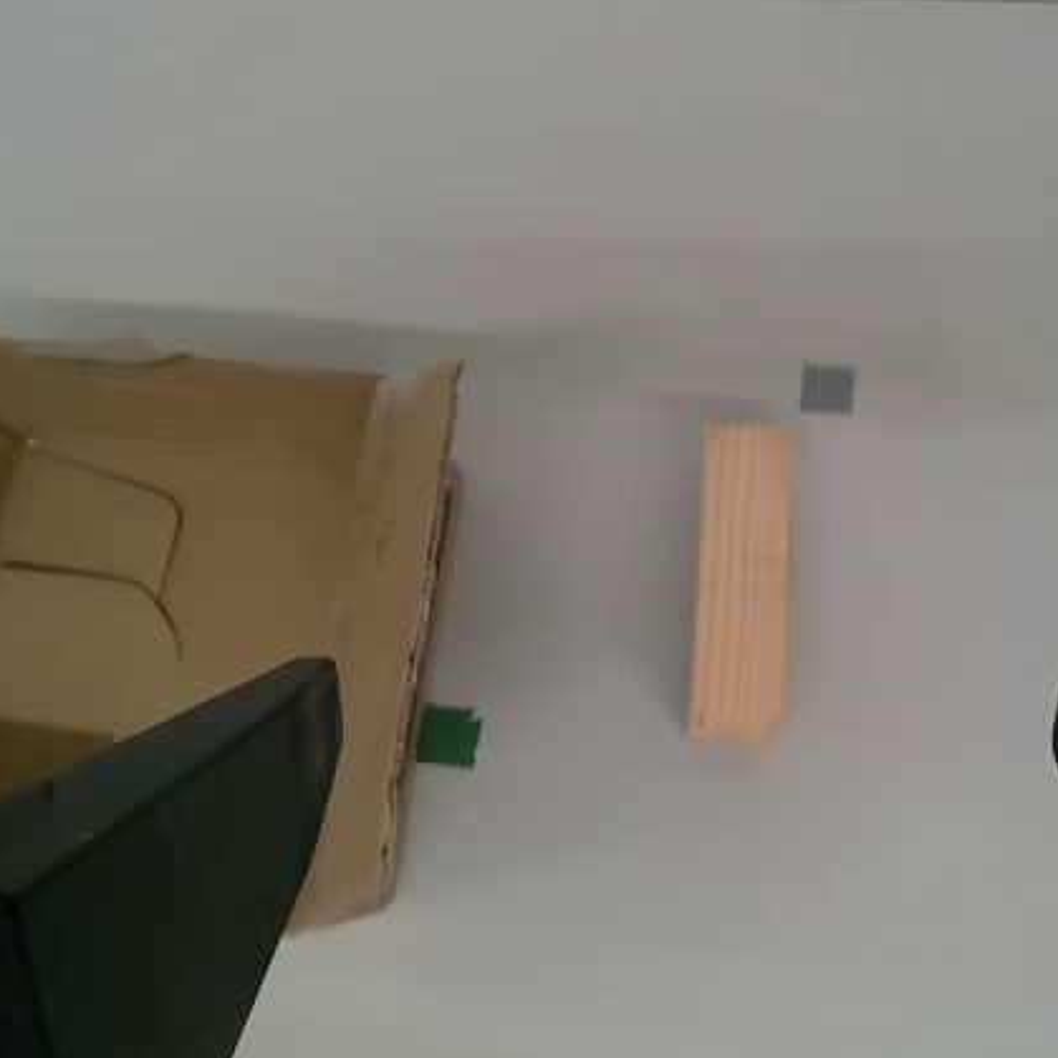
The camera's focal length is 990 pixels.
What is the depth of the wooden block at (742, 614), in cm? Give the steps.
Real size ≈ 12.5 cm
Opposite edges: (736, 740), (751, 427)
Size in pixels = sqrt((751 - 736)^2 + (740 - 427)^2) = 313 px
Depth = focal length * real size / size in pixels = 990 * 12.5 / 313 = 39.5 cm
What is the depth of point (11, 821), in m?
0.068
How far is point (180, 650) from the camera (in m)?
0.452
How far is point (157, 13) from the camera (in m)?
0.572
